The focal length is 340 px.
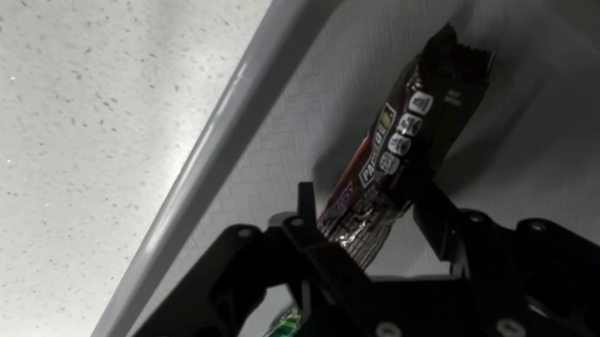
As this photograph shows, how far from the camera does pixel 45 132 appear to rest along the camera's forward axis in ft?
0.615

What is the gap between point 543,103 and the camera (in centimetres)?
14.5

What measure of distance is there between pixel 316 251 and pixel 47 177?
0.185 metres

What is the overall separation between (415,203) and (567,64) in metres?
0.080

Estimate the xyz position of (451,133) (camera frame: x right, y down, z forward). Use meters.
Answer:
(0.057, -0.012, 0.131)

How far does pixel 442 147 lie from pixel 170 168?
13.9 cm

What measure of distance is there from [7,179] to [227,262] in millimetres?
189

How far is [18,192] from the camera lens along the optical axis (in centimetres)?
21.0

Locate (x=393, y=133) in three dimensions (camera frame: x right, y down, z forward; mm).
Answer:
(35, -12, 130)

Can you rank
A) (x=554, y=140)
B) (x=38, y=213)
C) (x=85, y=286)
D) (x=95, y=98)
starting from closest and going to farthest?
(x=554, y=140)
(x=95, y=98)
(x=38, y=213)
(x=85, y=286)

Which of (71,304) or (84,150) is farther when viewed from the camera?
(71,304)

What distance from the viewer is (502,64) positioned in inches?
5.55

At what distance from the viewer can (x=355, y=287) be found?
0.273 feet

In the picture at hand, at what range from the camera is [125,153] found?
187 millimetres

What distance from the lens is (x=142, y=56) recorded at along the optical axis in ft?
0.529

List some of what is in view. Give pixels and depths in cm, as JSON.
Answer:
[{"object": "grey tray", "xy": [206, 140], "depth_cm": 15.8}, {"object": "dark brown wrapped bar", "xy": [405, 135], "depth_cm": 12.8}]

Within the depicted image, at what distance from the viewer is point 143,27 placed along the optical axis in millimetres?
155

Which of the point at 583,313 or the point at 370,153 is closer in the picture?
the point at 583,313
